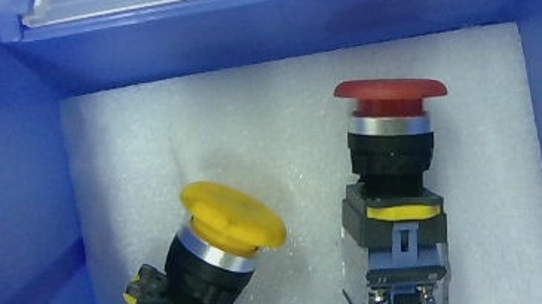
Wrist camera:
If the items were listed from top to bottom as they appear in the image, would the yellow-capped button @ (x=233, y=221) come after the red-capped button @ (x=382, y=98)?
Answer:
yes
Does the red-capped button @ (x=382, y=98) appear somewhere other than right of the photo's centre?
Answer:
no
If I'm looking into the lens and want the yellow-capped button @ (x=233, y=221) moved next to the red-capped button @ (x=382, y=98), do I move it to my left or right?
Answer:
left
